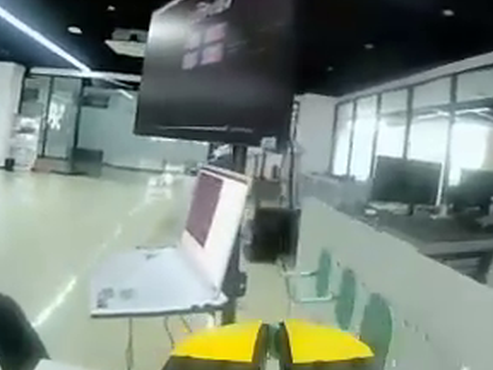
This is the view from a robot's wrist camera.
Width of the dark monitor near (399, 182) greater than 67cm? No.
